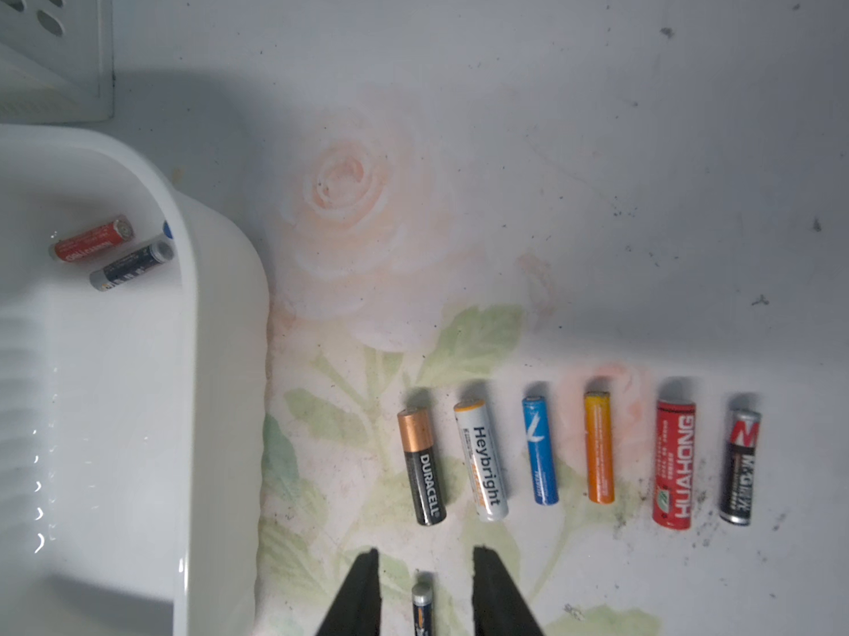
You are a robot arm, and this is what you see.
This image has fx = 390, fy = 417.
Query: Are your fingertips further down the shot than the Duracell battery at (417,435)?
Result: yes
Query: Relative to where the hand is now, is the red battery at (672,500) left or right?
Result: right
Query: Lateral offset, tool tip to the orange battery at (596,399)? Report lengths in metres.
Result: 0.074 metres right
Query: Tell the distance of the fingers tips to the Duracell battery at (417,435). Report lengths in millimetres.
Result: 75 millimetres
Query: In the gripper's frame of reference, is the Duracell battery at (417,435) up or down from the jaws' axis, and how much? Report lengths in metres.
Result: 0.021 metres down
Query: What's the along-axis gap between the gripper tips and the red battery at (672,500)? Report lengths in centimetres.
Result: 5.0 centimetres
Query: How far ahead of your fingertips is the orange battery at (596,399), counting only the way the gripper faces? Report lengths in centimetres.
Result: 7.0 centimetres
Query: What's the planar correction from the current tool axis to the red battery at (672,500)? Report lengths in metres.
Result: 0.102 metres right; 0.033 metres down
